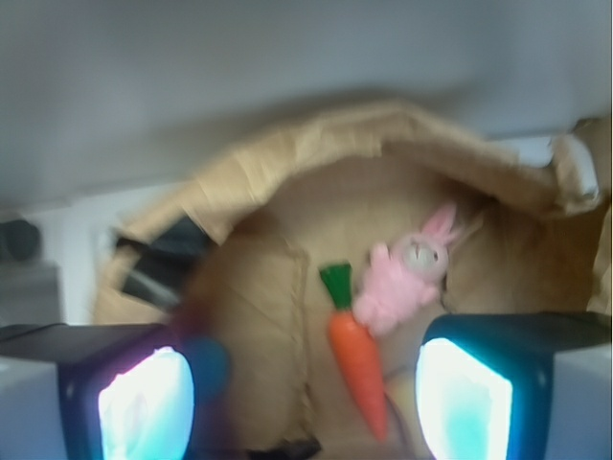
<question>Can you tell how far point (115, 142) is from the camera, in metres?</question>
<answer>0.163 metres</answer>
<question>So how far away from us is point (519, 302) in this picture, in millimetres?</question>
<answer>217 millimetres</answer>
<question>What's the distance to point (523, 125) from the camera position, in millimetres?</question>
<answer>203 millimetres</answer>
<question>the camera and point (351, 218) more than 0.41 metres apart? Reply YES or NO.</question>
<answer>NO</answer>
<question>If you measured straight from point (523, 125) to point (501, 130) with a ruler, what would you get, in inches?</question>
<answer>0.6 inches</answer>
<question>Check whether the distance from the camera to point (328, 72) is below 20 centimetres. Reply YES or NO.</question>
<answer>YES</answer>
